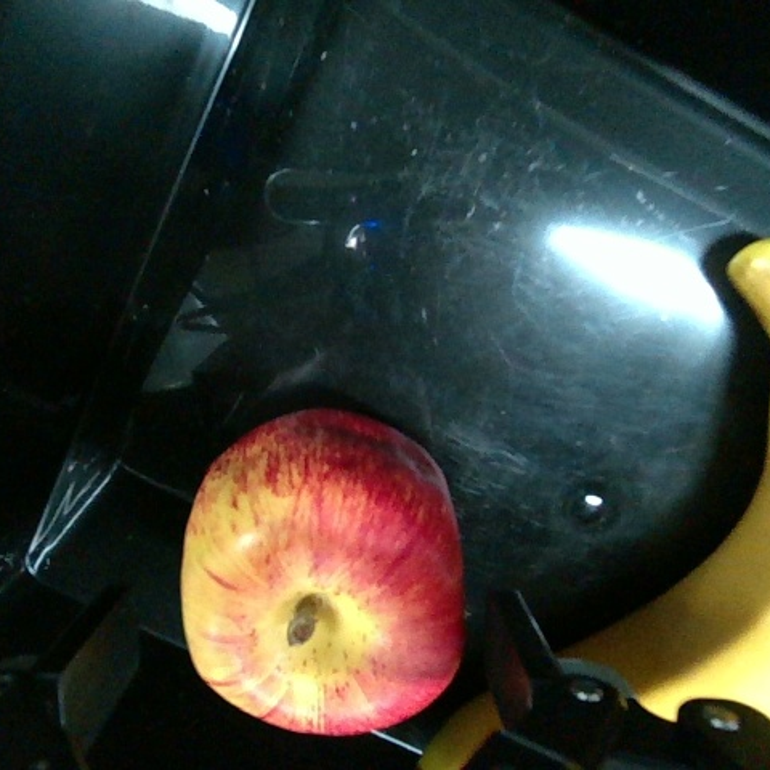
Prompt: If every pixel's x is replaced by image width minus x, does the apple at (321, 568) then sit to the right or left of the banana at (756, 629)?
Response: right

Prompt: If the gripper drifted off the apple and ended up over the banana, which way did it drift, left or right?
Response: right

